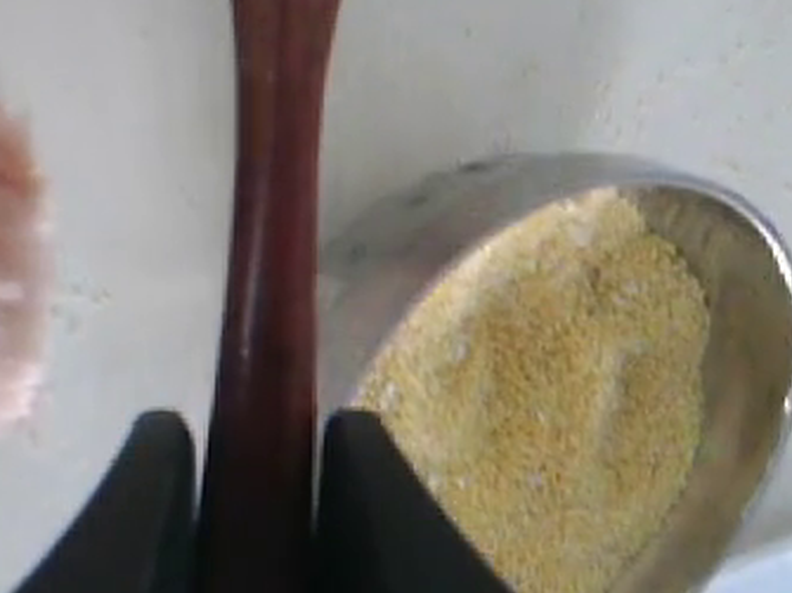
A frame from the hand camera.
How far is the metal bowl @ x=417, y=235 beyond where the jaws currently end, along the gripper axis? 10.8 centimetres
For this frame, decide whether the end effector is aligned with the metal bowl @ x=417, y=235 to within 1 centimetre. no
